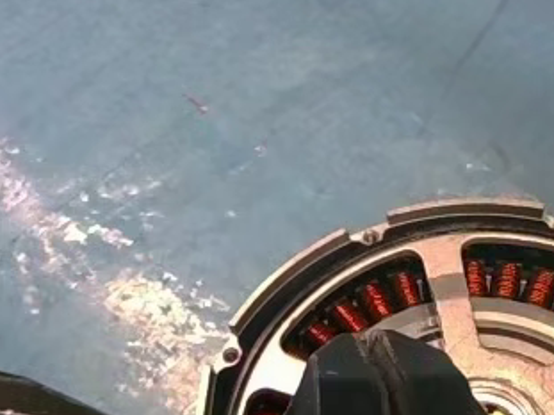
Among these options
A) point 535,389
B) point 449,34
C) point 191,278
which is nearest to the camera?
point 535,389

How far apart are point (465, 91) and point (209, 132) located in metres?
0.072

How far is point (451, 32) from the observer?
0.688 ft

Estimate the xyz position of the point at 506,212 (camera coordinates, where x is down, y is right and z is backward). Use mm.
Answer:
(1, 44, -133)

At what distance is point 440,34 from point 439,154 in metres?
0.045

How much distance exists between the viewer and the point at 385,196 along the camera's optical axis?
0.180m

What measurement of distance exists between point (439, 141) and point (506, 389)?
0.284 ft

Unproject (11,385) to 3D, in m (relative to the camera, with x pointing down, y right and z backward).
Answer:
(0.032, -0.047, -0.123)

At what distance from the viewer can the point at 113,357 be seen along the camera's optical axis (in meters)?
0.168

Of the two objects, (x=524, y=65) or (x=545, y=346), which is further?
(x=524, y=65)

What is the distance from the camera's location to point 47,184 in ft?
0.676

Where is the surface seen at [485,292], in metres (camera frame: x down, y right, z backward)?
(0.016, 0.039, -0.131)

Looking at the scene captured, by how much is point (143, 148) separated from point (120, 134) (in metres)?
0.011

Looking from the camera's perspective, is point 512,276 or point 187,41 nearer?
point 512,276

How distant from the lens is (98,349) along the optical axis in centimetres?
17.0

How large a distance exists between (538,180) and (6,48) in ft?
0.592

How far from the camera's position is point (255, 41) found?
0.738ft

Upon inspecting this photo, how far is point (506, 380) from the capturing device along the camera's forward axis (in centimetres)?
11.6

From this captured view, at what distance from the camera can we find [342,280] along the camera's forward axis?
131 mm

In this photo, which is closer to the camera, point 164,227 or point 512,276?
point 512,276

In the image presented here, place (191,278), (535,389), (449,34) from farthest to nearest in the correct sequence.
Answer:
(449,34)
(191,278)
(535,389)

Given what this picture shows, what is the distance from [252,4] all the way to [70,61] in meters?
0.062

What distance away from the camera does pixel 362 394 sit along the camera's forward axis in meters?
0.075
